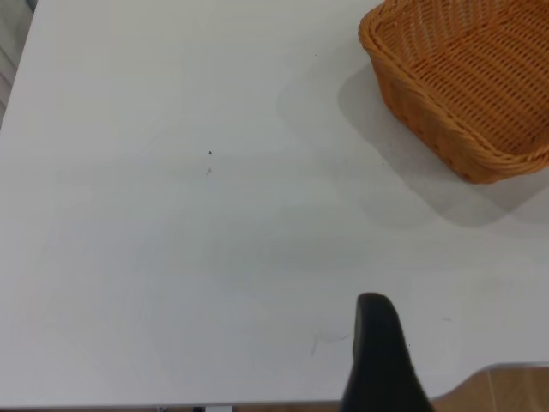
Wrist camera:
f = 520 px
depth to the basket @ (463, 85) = 20.4 inches.
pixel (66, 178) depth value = 19.8 inches.
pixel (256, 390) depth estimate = 16.1 inches.
